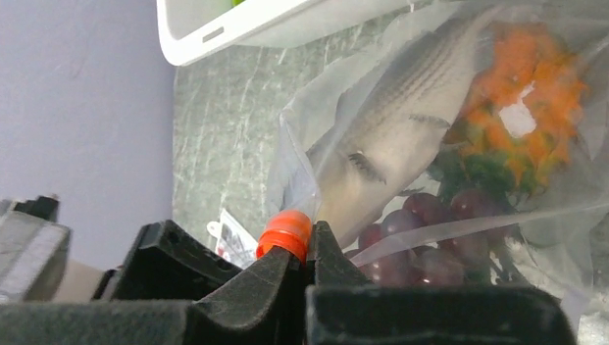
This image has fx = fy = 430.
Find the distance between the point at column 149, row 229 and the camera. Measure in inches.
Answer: 9.4
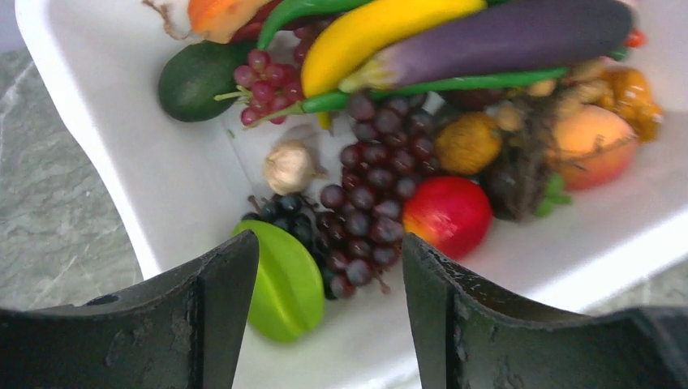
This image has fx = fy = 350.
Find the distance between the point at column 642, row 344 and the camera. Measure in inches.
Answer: 1.3
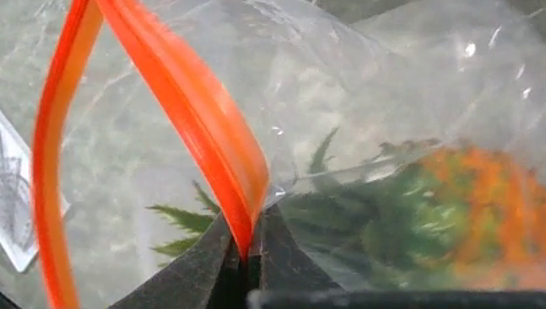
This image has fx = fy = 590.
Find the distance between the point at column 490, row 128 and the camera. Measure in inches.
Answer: 14.6
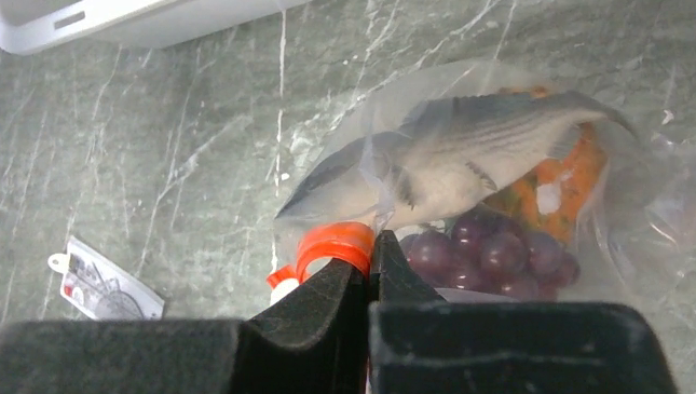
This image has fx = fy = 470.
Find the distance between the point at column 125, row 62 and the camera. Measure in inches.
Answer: 21.9
